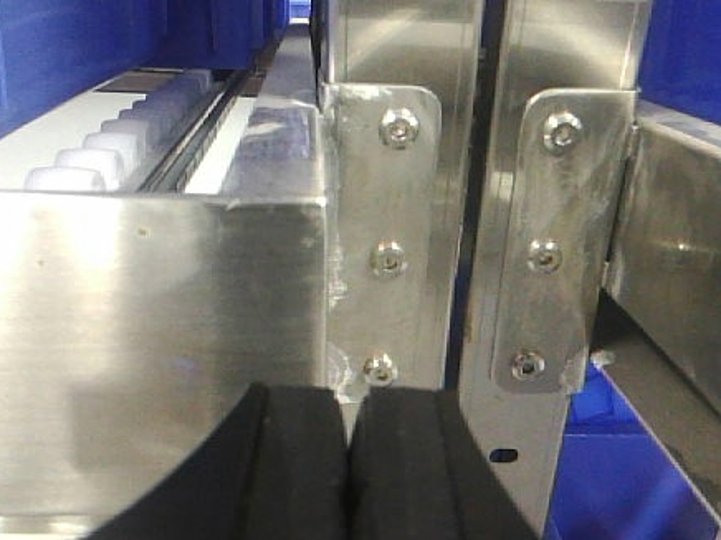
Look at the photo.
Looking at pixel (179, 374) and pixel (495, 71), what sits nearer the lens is pixel (179, 374).
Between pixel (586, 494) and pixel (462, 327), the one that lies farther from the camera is pixel (586, 494).
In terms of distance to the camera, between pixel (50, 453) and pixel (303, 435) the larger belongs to pixel (50, 453).
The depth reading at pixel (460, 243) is 291 millimetres.
